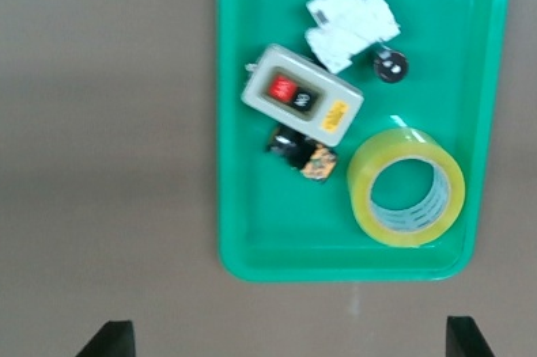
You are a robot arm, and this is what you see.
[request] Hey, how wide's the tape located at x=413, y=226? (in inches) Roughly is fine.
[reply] ~5 inches
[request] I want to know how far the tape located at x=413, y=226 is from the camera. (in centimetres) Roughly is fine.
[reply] ~53 centimetres
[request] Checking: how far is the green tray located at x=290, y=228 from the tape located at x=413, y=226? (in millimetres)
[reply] ~129 millimetres
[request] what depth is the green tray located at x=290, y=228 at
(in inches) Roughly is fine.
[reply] ~22 inches
